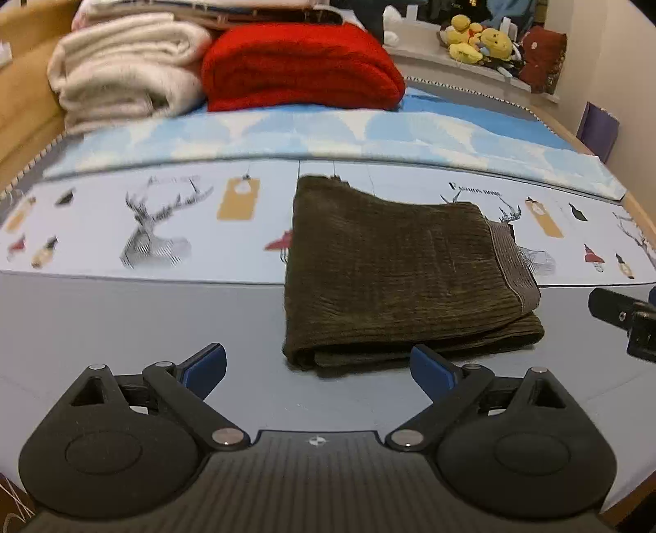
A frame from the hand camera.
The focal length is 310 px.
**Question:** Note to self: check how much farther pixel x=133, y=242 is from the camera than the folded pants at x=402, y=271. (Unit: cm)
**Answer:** Around 8.1 cm deeper.

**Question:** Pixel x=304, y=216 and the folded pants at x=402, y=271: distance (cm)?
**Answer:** Estimated: 13.9 cm.

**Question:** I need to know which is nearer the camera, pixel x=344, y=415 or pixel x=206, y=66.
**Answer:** Pixel x=344, y=415 is closer to the camera.

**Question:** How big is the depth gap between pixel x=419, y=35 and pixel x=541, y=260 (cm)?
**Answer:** I'd say 95.9 cm.

